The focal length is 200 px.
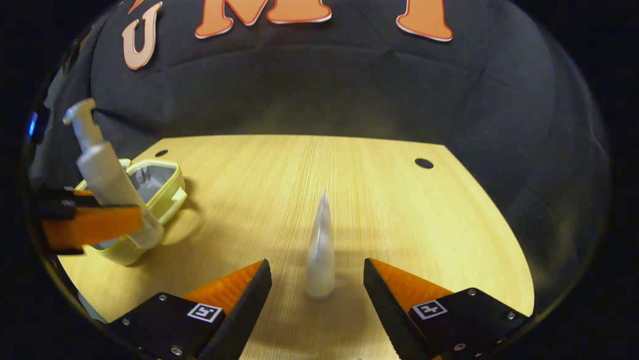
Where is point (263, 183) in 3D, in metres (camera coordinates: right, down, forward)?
(-0.118, 0.008, 0.408)

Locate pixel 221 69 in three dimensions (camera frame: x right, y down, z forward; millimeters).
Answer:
(-276, -357, 427)

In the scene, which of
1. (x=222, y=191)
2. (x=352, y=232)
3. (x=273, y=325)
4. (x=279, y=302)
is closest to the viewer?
(x=273, y=325)

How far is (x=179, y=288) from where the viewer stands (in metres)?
0.191

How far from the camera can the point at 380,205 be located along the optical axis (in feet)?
1.177

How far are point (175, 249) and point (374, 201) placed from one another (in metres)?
0.377

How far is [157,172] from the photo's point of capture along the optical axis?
34.8 centimetres

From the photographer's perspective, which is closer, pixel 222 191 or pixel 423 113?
pixel 222 191

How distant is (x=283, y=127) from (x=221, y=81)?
25.6cm

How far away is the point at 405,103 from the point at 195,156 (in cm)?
64.4

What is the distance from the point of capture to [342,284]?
0.757 ft

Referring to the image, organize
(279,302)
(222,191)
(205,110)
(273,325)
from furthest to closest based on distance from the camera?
1. (205,110)
2. (222,191)
3. (279,302)
4. (273,325)

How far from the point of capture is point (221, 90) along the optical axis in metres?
0.483

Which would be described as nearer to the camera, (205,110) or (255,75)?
(255,75)

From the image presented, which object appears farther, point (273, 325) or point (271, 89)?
point (271, 89)

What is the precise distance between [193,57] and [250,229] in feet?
1.856

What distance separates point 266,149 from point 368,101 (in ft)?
1.072

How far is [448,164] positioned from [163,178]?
752mm

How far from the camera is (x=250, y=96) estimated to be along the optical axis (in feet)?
1.660

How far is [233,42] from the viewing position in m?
0.363

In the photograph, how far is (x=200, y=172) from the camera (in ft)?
1.431

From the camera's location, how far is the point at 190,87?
18.19 inches

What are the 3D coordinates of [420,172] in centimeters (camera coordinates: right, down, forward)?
(25.4, -2.0, 45.1)
